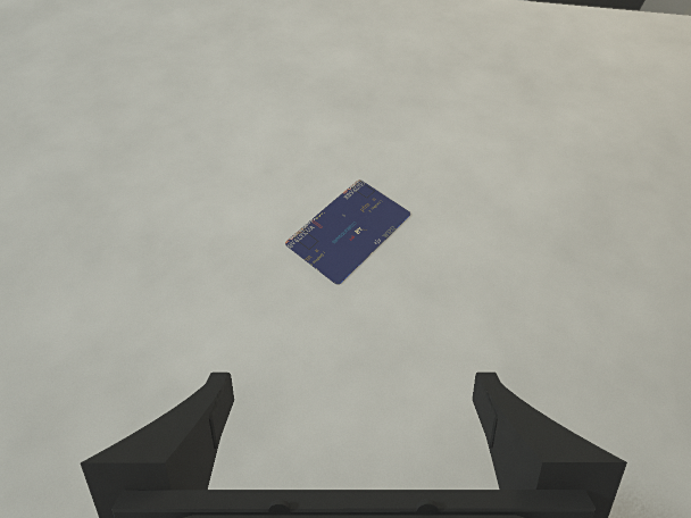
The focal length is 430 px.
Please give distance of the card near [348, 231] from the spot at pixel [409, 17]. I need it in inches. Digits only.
11.8
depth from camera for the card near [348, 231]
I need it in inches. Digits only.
12.9
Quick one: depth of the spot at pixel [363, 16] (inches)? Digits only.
19.2
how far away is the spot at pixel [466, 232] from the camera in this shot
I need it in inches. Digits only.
12.9
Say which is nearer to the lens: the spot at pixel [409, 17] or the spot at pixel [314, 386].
spot at pixel [314, 386]
